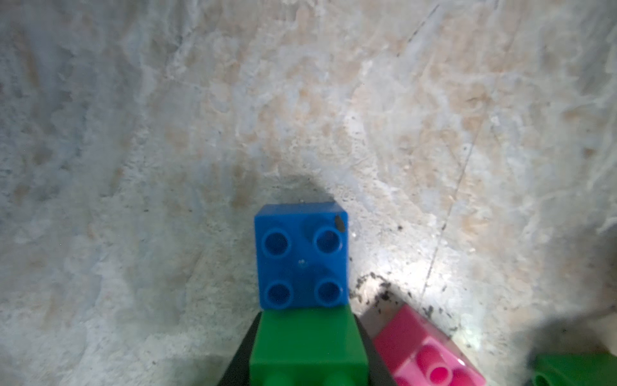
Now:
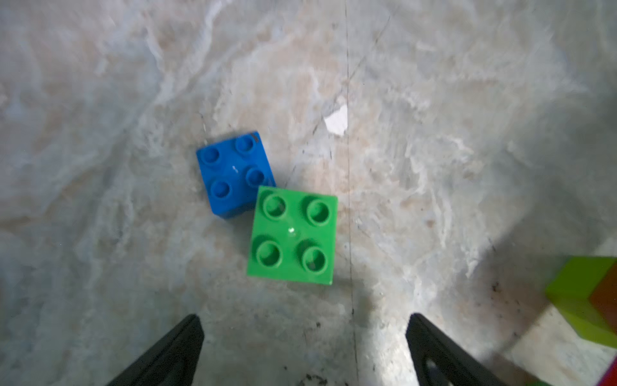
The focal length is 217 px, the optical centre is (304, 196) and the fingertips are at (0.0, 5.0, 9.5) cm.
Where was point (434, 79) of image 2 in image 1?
out of view
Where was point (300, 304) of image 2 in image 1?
[386, 200]
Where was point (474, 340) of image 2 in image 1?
[565, 298]
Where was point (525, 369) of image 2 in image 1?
[601, 340]
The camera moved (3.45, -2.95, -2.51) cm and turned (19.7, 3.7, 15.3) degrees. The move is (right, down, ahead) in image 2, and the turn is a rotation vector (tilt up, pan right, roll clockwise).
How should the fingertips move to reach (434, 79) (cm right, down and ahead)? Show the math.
Same point in image 1: out of view, so can't triangulate
Estimated depth: about 15.2 cm
Right of the camera: about 9.1 cm
Down from the camera: about -7.7 cm
From the fingertips = (right, down, depth) - fingertips = (9.1, -7.7, 15.2) - (0.0, 5.0, 9.5) = (9.1, -12.7, 5.7) cm
Between the fingers? no
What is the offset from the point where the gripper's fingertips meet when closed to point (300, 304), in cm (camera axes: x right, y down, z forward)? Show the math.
Same point in image 1: (386, 200)
Lens distortion: small
With the camera's turn undone = (386, 200) rotated by (-19.7, -3.7, -15.3) degrees = (382, 255)
Disparity in x = 382 - 300 = 82 px
Pixels from centre = 382 - 304 = 78 px
Depth = (focal length * move right - pixels from centre * move ahead) / disparity = (217 * 3.45 - 78 * (-2.51)) / 82 = (748.65 - (-195.78)) / 82 = 944.43 / 82 = 11.5 cm
Right of the camera: about -0.2 cm
Down from the camera: about 5.4 cm
From the fingertips = (right, down, depth) - fingertips = (-0.2, 5.4, 11.5) - (0.0, 5.0, 9.5) = (-0.2, 0.4, 2.0) cm
Between the fingers? no
